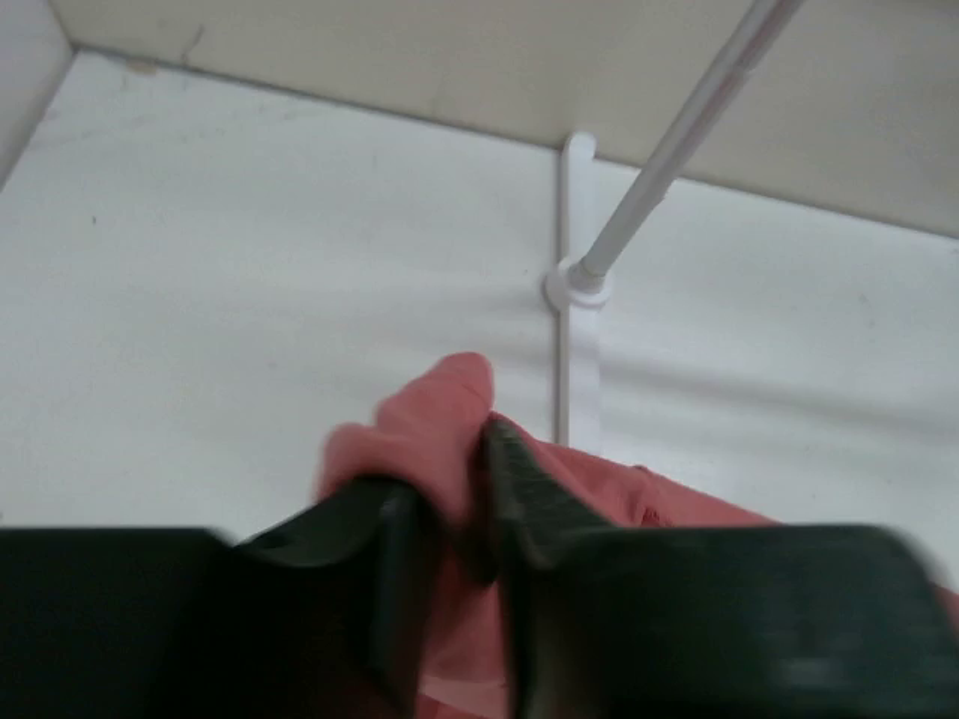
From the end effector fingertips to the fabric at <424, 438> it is 2.7 cm.
